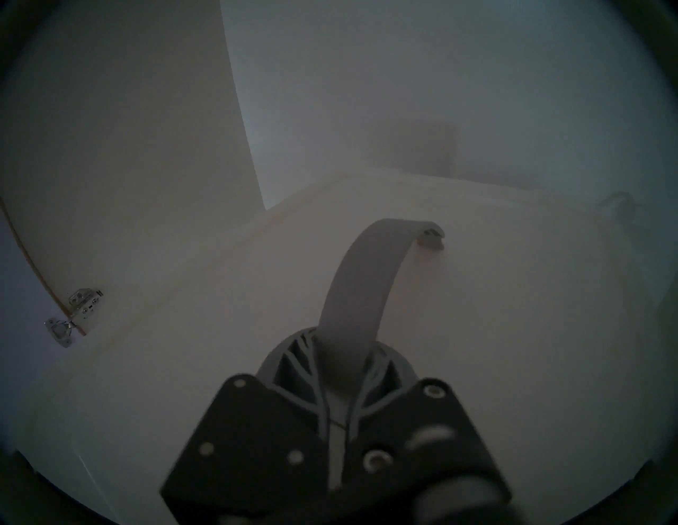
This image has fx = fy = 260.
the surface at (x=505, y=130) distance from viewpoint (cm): 35.7
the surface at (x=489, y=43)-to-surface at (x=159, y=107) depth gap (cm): 11.8
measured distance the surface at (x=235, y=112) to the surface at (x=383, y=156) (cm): 36.7
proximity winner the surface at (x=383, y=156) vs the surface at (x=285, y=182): surface at (x=383, y=156)
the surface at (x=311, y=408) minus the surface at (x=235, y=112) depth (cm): -48.9
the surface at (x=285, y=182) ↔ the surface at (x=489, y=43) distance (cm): 49.6
